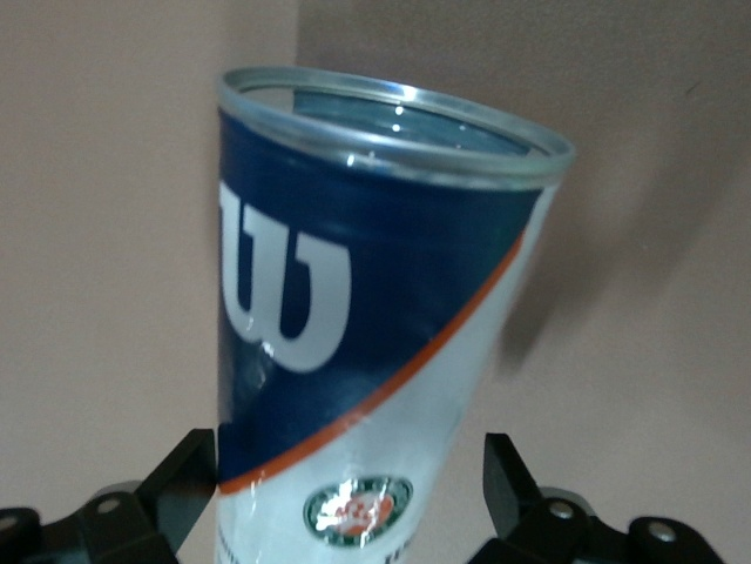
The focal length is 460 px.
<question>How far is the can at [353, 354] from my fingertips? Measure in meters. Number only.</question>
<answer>0.083</answer>
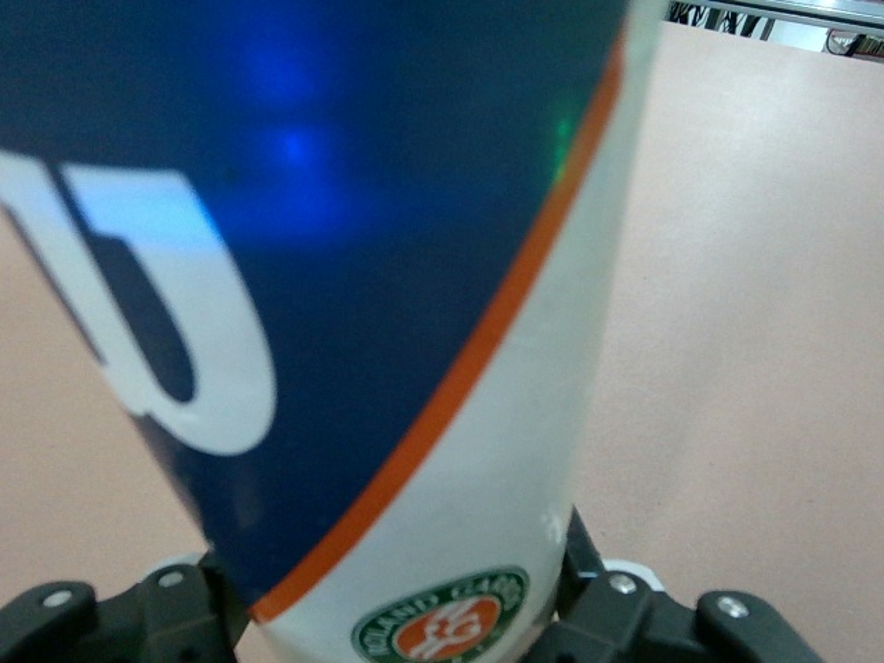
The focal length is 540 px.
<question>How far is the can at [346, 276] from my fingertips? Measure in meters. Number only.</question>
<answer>0.119</answer>
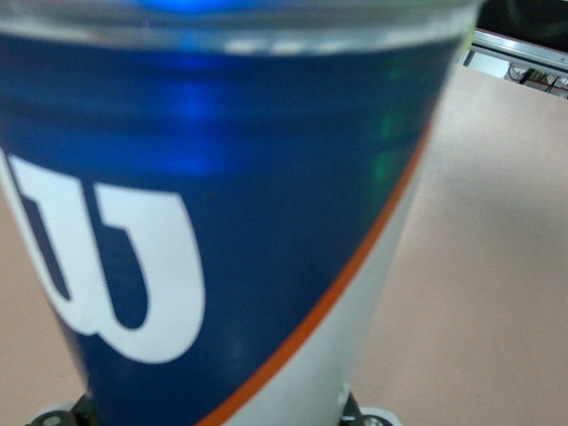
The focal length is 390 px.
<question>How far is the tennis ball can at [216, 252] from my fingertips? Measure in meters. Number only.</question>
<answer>0.107</answer>
